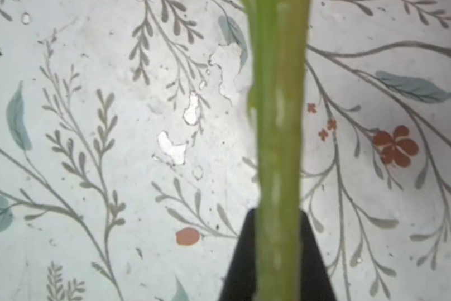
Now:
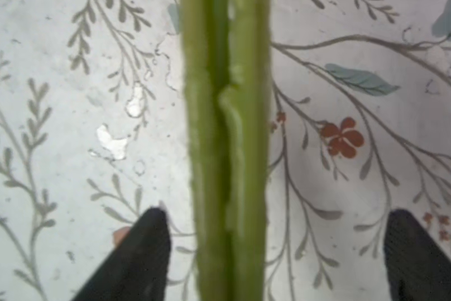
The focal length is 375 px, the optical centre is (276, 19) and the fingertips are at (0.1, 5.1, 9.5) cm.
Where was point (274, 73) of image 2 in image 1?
[323, 82]
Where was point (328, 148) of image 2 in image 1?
[381, 157]
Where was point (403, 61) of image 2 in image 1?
out of view
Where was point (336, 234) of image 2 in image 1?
[392, 243]
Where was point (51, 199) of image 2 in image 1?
[120, 199]
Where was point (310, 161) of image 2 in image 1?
[362, 169]
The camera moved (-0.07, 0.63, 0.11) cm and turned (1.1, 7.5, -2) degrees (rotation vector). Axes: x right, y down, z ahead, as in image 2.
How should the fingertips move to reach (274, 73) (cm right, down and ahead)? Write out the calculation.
In image 1: (323, 82)
Lens distortion: small, but non-square pixels can throw off triangulation
Estimated depth ~ 14.6 cm
Right of the camera = (x - centre x) * depth / focal length = (274 - 276) * 14.6 / 375 = -0.1 cm
Down from the camera = (y - centre y) * depth / focal length = (73 - 19) * 14.6 / 375 = 2.1 cm
From the fingertips = (right, down, depth) - fingertips = (-0.1, 2.1, 14.6) - (0.1, 5.1, 9.5) = (-0.2, -3.0, 5.1) cm
Between the fingers? no
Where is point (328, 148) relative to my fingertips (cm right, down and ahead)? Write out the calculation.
In image 1: (381, 157)
Lens distortion: small
Corrected for the turn = (381, 157) rotated by (-1.1, -7.5, 2) degrees = (325, 164)
Disparity in y = 164 - 148 = 16 px
Pixels from centre = 164 - 19 = 145 px
Depth = (focal length * move down - pixels from centre * move ahead) / disparity = (375 * 0.63 - 145 * 0.11) / 16 = (236.25 - 15.95) / 16 = 220.3 / 16 = 13.8 cm
Right of the camera ~ 1.9 cm
Down from the camera ~ 4.4 cm
From the fingertips = (right, down, depth) - fingertips = (1.9, 4.4, 13.8) - (0.1, 5.1, 9.5) = (1.8, -0.7, 4.3) cm
Between the fingers? no
